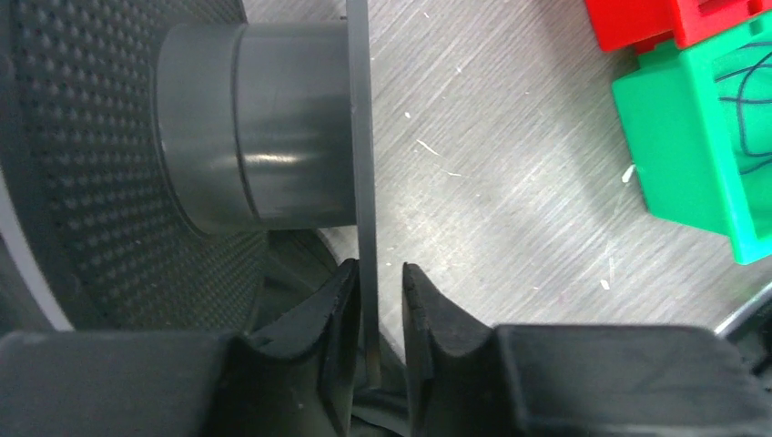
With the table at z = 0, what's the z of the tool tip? 5.0 inches
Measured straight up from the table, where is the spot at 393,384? 1.2 inches
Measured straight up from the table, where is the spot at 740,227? 3.2 inches
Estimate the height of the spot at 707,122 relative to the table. 3.2 inches
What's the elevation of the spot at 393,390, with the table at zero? 1.3 inches
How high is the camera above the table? 10.6 inches
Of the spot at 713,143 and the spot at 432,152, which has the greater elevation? the spot at 713,143
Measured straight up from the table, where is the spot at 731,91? 0.0 inches
